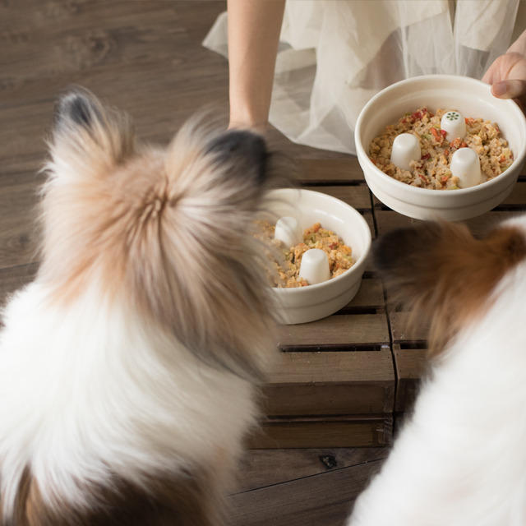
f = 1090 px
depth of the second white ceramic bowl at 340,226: 1.130 m.
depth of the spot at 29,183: 1.444 m.
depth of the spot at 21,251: 1.352 m.
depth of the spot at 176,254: 0.825 m.
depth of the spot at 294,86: 1.501 m.
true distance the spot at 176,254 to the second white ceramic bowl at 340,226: 0.340 m.
